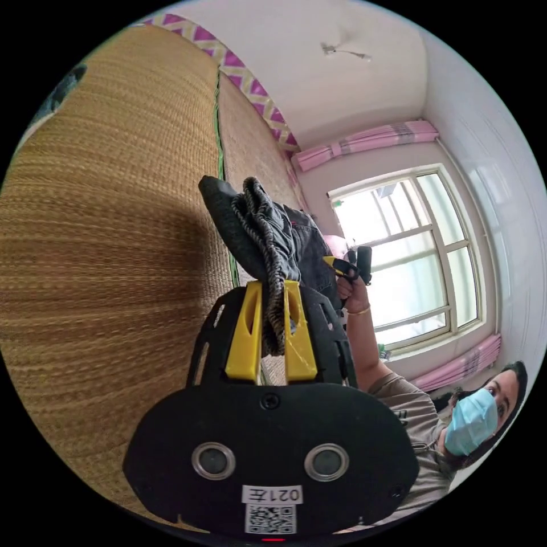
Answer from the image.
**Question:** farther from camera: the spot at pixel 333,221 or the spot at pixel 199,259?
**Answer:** the spot at pixel 333,221

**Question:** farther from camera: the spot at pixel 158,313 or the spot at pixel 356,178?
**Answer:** the spot at pixel 356,178

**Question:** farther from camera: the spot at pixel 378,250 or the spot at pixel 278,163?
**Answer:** the spot at pixel 378,250

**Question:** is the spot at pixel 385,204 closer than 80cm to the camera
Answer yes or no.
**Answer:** no

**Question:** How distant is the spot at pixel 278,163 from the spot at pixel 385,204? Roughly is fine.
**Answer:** 160cm

